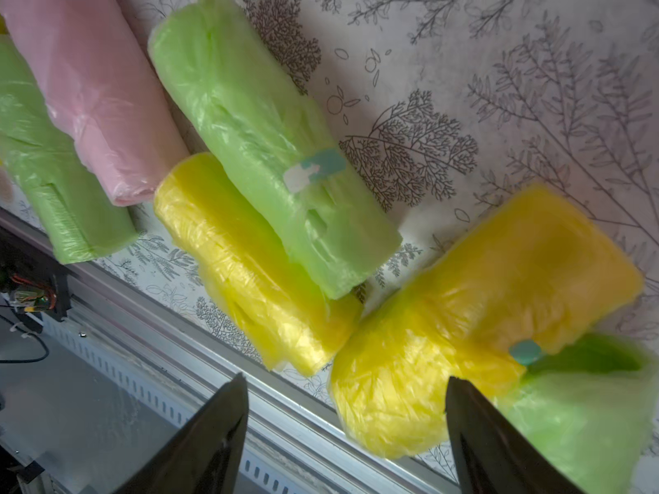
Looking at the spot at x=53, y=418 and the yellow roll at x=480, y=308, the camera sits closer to the yellow roll at x=480, y=308.
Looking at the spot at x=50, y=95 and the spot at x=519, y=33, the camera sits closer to the spot at x=519, y=33.
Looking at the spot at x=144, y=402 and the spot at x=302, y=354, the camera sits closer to the spot at x=302, y=354.
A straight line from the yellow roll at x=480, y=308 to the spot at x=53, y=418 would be 63.6 cm long.
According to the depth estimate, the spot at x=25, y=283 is 31.9 cm from the camera.
